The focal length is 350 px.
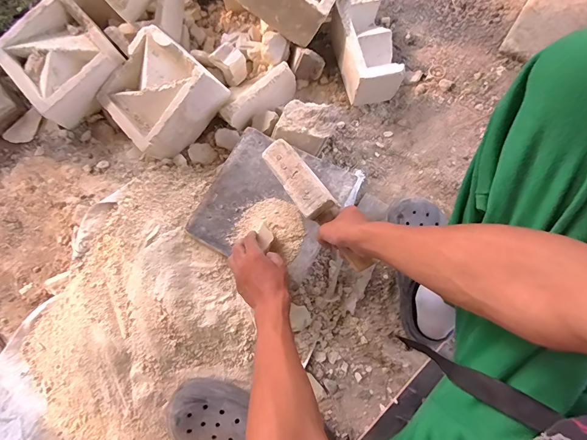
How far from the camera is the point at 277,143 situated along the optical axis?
0.57m

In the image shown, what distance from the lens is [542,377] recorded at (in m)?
0.33

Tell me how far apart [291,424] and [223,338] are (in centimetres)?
33.1

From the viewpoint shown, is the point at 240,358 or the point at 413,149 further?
the point at 413,149

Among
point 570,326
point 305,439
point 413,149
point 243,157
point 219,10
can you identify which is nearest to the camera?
point 570,326

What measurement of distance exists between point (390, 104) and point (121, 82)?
0.58m

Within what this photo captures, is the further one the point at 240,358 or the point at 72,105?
the point at 72,105

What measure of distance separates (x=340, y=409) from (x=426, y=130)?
590mm

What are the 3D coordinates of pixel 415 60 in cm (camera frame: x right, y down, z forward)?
(27.9, -36.5, 79.2)

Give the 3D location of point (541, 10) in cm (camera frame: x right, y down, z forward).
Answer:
(52.7, -44.8, 73.9)

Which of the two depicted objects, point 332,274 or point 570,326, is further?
point 332,274

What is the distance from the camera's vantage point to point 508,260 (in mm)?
280

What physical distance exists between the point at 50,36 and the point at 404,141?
79.0 cm

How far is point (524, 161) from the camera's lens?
0.31 meters

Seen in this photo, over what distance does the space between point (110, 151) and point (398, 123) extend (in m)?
0.63

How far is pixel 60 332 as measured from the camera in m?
0.64

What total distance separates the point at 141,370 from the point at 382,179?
0.58 m

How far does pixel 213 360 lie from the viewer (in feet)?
2.00

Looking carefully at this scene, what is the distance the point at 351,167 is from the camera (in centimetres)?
73.6

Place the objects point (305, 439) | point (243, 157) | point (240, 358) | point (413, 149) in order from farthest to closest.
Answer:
point (413, 149)
point (243, 157)
point (240, 358)
point (305, 439)

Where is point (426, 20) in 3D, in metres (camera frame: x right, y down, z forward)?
(0.314, -0.473, 0.821)

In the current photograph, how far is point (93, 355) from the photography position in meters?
0.59

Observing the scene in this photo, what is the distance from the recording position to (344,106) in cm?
78.5
